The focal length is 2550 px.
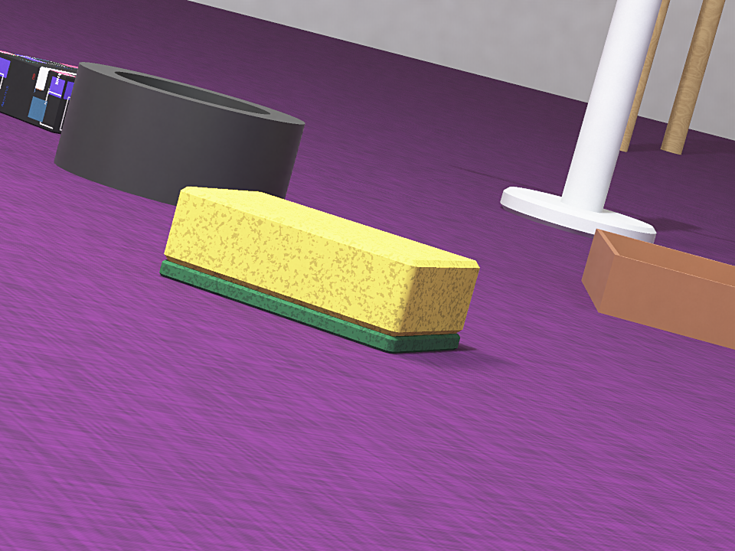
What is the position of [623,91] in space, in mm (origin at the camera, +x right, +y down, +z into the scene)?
(164, -118, 1633)

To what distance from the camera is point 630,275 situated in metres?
1.19

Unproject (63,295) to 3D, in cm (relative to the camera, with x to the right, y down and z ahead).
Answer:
(-9.7, 0.6, 81.7)

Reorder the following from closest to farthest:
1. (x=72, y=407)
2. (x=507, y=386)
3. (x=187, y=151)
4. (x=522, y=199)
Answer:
(x=72, y=407), (x=507, y=386), (x=187, y=151), (x=522, y=199)

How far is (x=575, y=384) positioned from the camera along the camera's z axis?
3.058ft

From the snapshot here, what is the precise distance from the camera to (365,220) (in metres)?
1.33

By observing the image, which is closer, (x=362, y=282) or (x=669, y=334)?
(x=362, y=282)

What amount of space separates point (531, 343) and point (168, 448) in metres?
0.41

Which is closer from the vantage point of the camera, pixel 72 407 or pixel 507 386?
pixel 72 407

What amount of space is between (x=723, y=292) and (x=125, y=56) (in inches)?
42.41

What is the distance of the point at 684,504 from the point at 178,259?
0.24 meters

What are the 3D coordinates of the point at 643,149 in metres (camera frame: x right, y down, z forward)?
(0.346, -0.158, 3.195)

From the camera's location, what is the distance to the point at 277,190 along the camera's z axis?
1187 millimetres

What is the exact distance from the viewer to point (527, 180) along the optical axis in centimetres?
199.0

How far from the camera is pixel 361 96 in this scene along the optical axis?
2.59 m

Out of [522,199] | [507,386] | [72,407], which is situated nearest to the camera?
[72,407]

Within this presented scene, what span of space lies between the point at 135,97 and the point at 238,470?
1.804 feet

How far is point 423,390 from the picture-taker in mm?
822

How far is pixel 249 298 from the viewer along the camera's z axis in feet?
2.96

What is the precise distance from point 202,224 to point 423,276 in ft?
0.28

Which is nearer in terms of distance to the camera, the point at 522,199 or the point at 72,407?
the point at 72,407

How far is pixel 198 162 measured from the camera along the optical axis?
115.3 centimetres

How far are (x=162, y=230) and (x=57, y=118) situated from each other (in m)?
0.30
